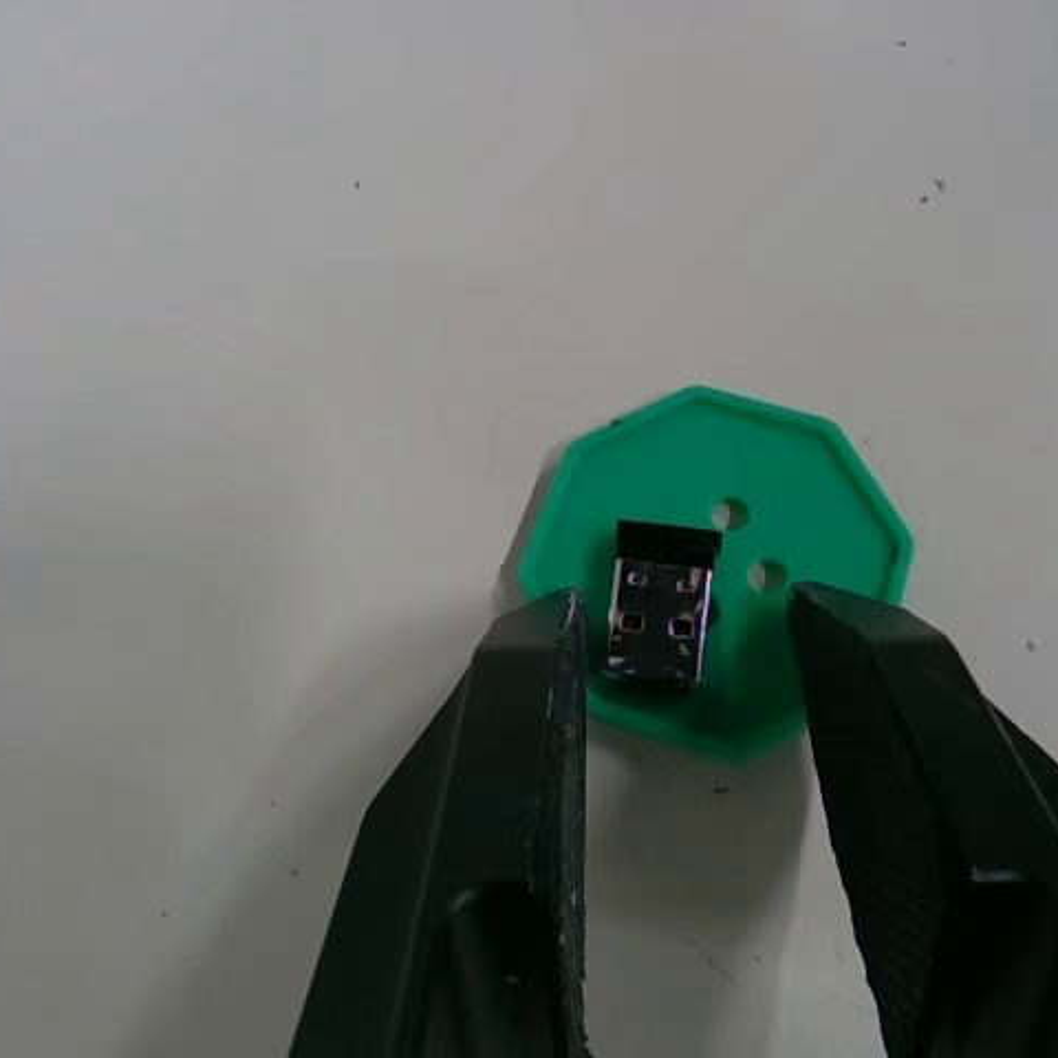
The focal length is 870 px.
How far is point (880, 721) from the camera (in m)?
0.07
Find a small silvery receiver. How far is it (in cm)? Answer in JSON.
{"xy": [666, 611], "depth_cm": 10.1}
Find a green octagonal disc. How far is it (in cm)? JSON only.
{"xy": [715, 569], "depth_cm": 10.6}
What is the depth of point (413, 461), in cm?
11.7
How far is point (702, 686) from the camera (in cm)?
10.1
